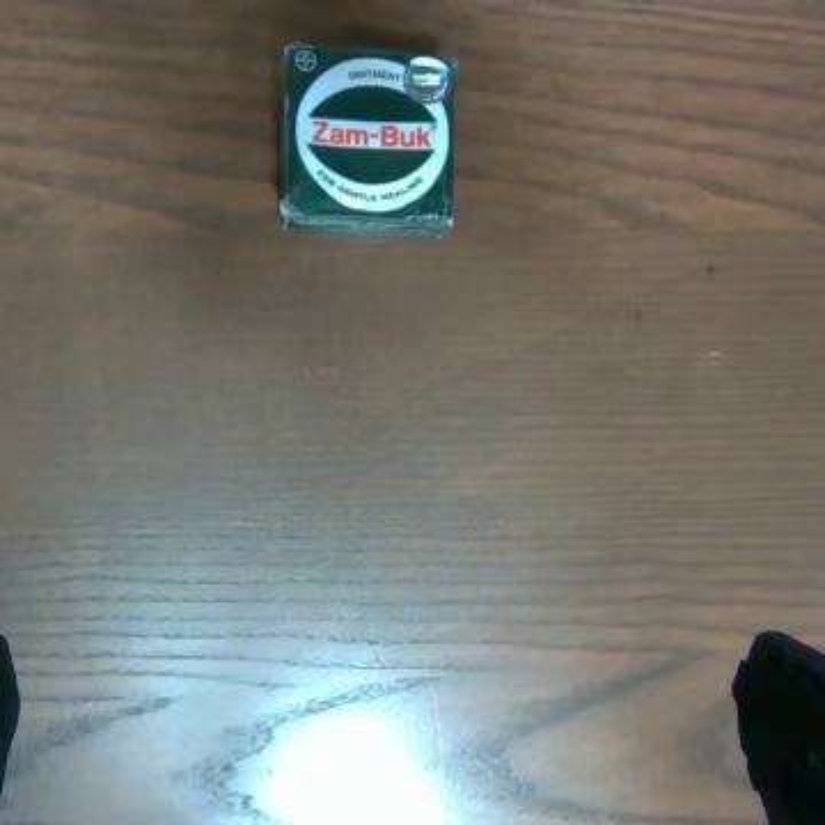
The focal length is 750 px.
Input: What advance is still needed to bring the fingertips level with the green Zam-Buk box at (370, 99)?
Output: about 22.2 cm
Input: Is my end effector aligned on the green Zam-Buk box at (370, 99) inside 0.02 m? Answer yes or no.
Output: no
